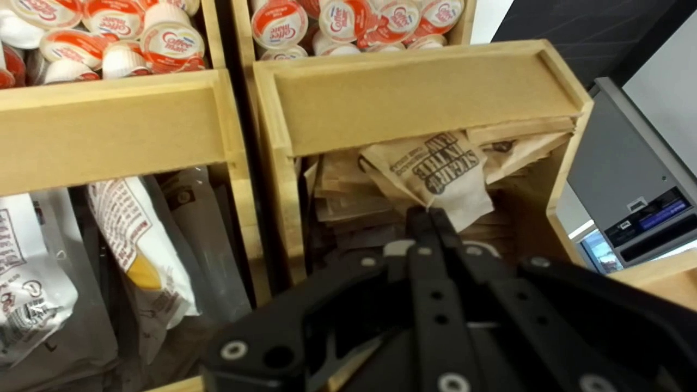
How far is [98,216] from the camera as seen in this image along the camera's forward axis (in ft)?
0.604

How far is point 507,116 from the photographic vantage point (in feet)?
0.576

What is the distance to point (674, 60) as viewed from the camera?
6.154 ft

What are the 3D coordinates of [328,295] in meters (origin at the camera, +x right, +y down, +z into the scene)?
(-0.006, 0.025, 0.103)

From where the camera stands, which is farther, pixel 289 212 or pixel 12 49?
pixel 12 49

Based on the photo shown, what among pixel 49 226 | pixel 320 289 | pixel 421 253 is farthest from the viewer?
pixel 49 226

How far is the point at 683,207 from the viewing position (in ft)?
6.028

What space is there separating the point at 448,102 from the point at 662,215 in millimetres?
2267

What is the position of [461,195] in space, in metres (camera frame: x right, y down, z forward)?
(0.047, -0.001, 0.169)

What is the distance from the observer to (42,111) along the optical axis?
16.4 centimetres

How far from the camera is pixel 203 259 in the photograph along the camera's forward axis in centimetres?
19.7

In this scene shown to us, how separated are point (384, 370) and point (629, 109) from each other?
2470 mm

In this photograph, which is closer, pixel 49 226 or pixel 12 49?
pixel 49 226

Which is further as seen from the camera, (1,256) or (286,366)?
(1,256)

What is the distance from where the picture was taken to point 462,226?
17.3 cm

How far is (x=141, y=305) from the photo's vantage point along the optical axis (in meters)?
0.183

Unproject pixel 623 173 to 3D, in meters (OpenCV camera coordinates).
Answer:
(1.403, -0.121, 2.061)

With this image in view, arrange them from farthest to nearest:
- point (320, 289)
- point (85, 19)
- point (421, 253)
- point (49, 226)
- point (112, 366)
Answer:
1. point (85, 19)
2. point (112, 366)
3. point (49, 226)
4. point (421, 253)
5. point (320, 289)

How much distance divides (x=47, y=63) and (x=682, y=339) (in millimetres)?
337

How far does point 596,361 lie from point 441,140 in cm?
11.2

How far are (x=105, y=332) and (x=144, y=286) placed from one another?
40 millimetres

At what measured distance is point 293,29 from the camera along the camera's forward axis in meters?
0.248

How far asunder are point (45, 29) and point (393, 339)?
27.4cm
